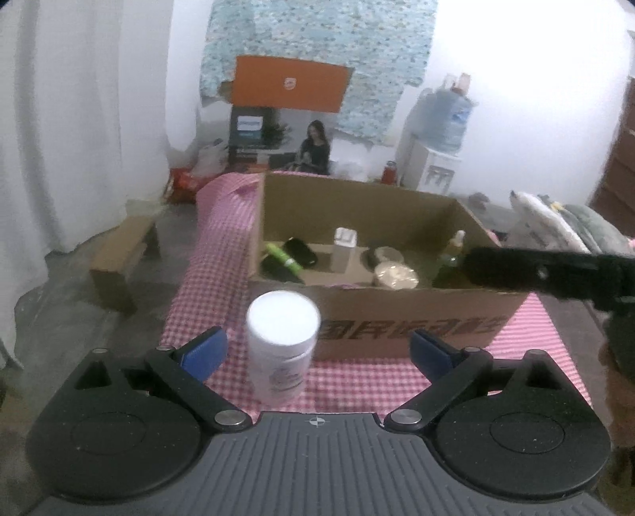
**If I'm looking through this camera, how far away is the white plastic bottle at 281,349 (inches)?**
7.2 inches

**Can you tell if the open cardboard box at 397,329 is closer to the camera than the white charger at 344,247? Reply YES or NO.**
YES

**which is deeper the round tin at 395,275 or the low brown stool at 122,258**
the low brown stool

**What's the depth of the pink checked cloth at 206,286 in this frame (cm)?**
33.5 centimeters

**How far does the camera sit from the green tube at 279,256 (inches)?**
15.2 inches

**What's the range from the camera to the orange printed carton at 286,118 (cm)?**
103.5 centimeters

